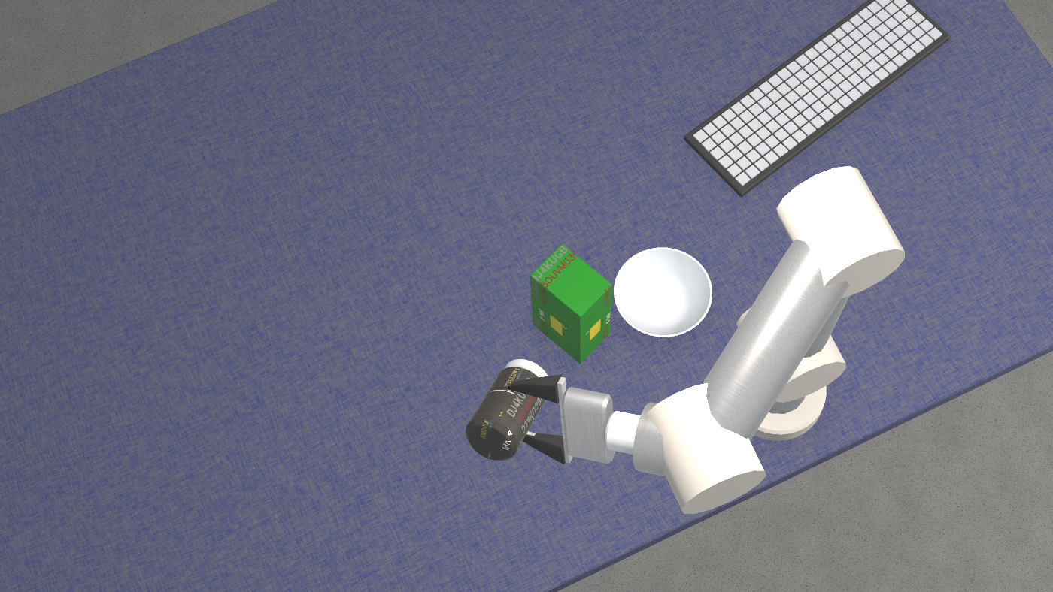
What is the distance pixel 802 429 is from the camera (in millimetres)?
2243

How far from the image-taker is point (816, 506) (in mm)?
2912

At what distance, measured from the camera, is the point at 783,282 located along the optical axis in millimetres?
1806

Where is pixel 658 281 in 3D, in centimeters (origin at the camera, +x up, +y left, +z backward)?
(2.1, -19.3, -236.8)

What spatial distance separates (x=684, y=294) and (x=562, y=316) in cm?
22.8

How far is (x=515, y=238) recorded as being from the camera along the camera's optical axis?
2.407 metres

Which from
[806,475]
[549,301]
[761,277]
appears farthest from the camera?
[806,475]

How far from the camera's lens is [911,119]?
2.470 m

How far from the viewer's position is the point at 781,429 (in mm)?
2237

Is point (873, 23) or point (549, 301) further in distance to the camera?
point (873, 23)

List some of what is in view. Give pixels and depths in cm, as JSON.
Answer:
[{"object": "keyboard", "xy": [814, 91], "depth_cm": 247.6}, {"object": "box", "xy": [571, 303], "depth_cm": 217.4}]

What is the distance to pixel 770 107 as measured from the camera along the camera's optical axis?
8.093 feet

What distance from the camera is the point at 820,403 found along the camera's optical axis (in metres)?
2.251

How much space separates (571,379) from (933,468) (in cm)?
93.6

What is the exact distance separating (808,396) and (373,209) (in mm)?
702

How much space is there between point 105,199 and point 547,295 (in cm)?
72.6

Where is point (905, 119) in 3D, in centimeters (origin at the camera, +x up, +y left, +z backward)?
(26.9, -57.8, -247.1)

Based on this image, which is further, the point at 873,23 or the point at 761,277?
the point at 873,23
